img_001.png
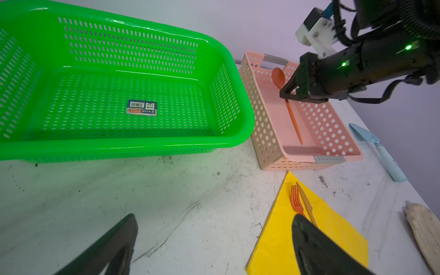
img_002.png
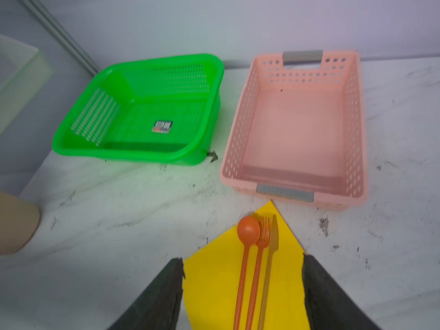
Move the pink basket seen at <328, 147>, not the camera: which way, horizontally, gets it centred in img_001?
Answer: left
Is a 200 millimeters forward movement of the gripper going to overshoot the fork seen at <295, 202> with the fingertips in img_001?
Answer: yes
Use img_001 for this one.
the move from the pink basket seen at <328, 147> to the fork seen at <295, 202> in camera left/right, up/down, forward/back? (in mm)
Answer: left 122 millimeters, down 97 millimeters and back 75 millimeters
